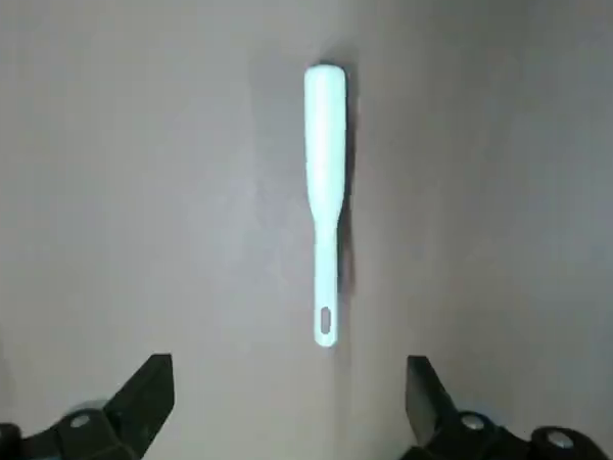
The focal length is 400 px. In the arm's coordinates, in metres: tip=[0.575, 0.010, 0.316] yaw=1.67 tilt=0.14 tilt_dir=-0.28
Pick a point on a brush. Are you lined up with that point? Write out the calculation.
Brush: pixel (324, 202)
Where the gripper would land: (322, 219)
Error right in the image ≈ 0.003 m
Error up in the image ≈ 0.017 m
Image right, in the arm's axes = (cos(yaw), sin(yaw)) = (cos(1.67), sin(1.67)) = (-0.099, 0.995)
Image up, in the arm's axes = (-sin(yaw), cos(yaw)) = (-0.995, -0.099)
Move = error right × image right + error up × image up = 0.003 × (-0.099, 0.995) + 0.017 × (-0.995, -0.099) = (-0.017, 0.001) m
Goal = tip + move = (0.575, 0.010) + (-0.017, 0.001) = (0.558, 0.011) m
Length of the move = √((-0.017)² + 0.001²) = 0.017 m
Lined up (within 0.02 m)? 0.017 < 0.02, so yes
